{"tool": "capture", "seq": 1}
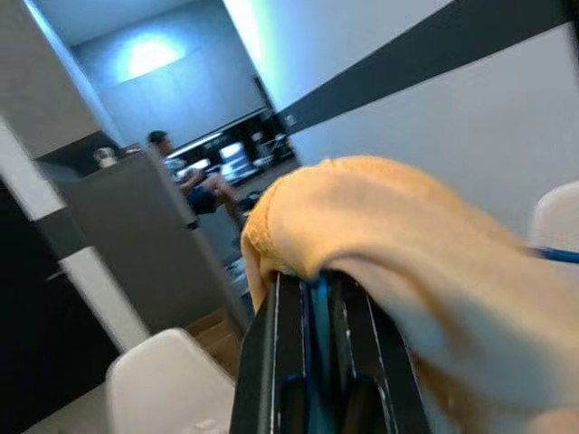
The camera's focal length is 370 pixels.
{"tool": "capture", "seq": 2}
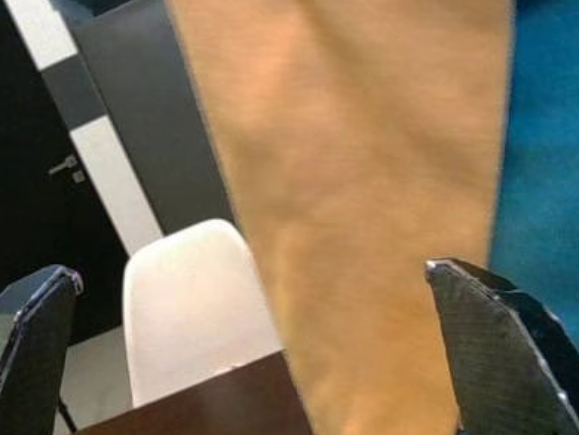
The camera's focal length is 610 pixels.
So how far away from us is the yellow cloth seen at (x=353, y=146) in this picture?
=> about 12.7 cm
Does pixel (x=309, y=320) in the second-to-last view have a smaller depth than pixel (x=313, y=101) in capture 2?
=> yes
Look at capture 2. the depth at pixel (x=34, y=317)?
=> about 8.4 cm
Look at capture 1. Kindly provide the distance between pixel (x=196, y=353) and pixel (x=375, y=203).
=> about 105.6 cm
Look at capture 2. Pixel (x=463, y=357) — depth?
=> about 10.4 cm
